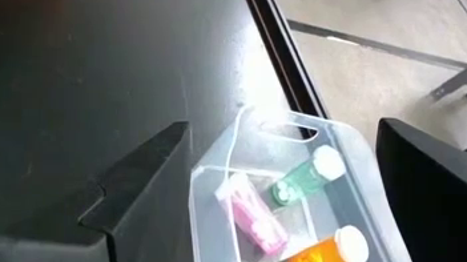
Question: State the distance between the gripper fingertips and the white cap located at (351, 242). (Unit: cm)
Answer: 23.6 cm

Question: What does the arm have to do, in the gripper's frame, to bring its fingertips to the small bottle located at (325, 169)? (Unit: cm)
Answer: right 4.5 cm, then down 13.8 cm, then forward 19.5 cm

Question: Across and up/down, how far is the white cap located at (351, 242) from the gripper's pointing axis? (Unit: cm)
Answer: right 6.0 cm, then down 17.1 cm

